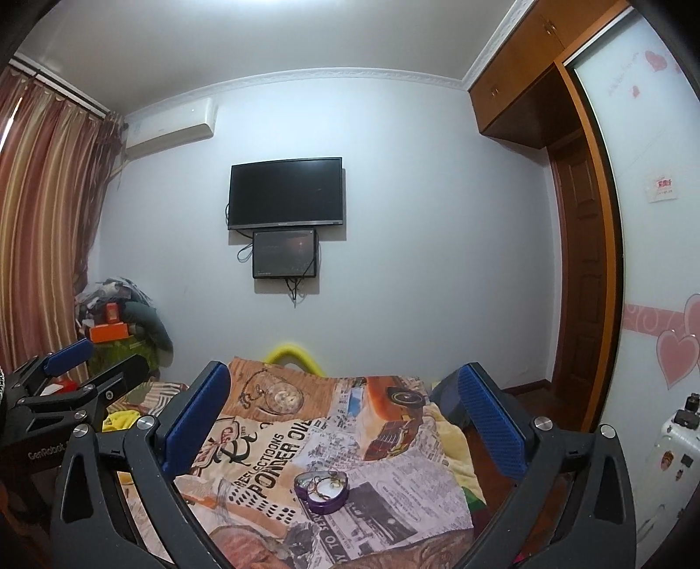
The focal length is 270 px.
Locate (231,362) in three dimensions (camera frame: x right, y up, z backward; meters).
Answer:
(-0.404, -0.269, -0.913)

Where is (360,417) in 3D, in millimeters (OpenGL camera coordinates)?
(58, -393, -766)

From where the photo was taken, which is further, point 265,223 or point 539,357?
point 539,357

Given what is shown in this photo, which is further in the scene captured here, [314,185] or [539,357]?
[539,357]

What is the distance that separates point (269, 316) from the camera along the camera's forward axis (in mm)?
1644

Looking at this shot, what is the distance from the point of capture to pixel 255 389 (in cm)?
81.9

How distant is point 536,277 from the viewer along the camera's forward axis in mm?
1659

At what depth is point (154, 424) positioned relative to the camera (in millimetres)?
70

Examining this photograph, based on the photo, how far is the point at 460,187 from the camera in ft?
5.300

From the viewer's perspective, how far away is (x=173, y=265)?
160.8 cm

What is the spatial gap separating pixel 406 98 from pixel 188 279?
6.581ft

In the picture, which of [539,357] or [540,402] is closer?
[540,402]

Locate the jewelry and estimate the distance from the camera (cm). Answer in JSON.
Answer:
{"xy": [325, 484], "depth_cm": 40.1}

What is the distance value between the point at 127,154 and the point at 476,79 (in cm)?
282.3

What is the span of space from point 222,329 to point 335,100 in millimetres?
1761

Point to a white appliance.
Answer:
(674, 455)

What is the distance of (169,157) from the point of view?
156.9 cm

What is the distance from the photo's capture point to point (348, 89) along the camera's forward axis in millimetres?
1570

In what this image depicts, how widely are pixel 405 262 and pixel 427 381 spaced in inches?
31.57
